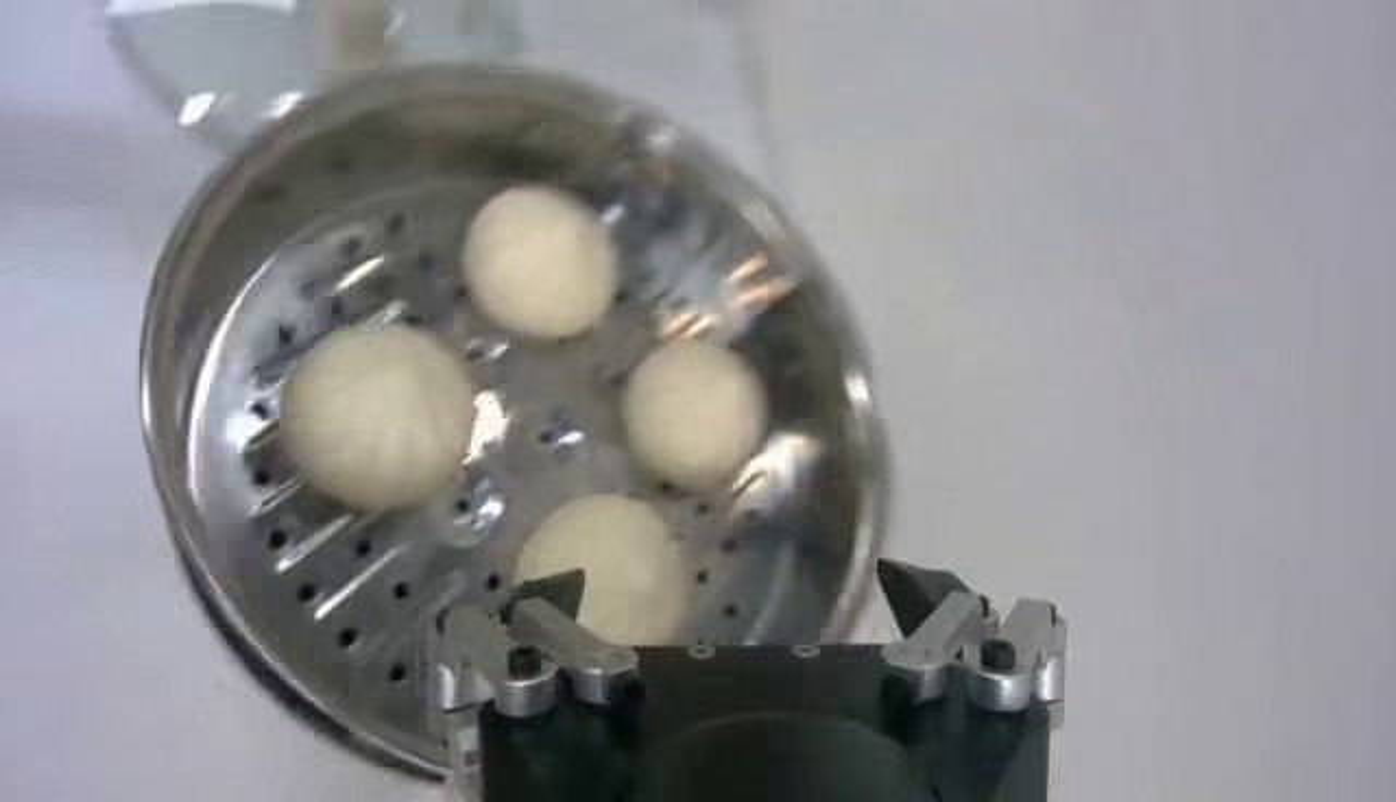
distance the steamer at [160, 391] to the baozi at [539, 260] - 16 centimetres
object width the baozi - 7 centimetres
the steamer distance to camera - 21 centimetres
